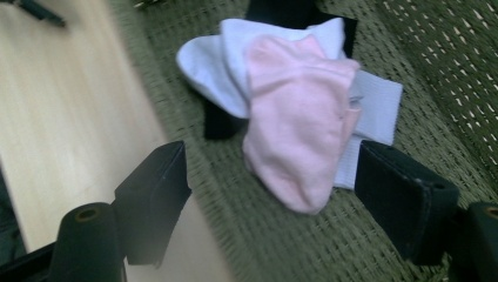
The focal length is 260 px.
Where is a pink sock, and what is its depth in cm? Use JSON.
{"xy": [303, 115], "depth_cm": 21.4}
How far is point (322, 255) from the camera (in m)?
0.239
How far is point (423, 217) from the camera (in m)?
0.065
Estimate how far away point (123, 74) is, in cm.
27.2
